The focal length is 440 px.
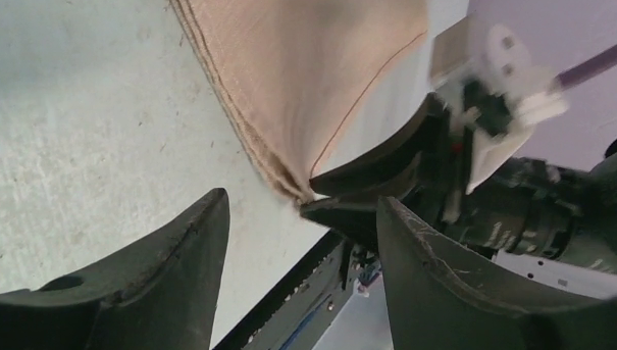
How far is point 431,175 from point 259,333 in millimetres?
220

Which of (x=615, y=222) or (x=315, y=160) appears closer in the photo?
(x=615, y=222)

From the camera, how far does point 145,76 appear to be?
0.614 ft

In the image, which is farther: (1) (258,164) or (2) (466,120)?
(1) (258,164)

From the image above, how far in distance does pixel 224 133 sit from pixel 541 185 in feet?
0.587

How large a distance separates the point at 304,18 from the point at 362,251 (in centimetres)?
31.4

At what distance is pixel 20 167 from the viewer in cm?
15.4

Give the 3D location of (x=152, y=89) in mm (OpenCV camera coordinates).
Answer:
(-69, -38, 192)

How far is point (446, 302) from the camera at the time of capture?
7.6 cm

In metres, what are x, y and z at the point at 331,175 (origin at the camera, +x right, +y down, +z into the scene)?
(0.017, 0.000, 0.316)

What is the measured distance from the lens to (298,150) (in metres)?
0.331

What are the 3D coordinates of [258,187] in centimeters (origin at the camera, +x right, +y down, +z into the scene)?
(-3.4, 0.8, 29.8)

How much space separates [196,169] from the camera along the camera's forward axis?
0.778ft

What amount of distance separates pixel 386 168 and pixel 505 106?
0.106m

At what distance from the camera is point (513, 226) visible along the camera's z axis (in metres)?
0.241

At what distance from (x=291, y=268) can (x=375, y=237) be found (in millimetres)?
118

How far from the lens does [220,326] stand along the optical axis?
1.035ft

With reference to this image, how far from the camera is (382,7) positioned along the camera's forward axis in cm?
38.0

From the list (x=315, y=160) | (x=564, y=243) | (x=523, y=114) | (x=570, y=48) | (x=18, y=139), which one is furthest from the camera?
(x=570, y=48)

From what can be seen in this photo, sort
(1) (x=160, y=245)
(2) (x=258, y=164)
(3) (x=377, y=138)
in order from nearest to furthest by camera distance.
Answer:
(1) (x=160, y=245), (2) (x=258, y=164), (3) (x=377, y=138)

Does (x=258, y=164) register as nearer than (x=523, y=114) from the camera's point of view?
No

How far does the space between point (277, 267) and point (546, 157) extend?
56.9cm

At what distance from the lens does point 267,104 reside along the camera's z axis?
0.902 feet
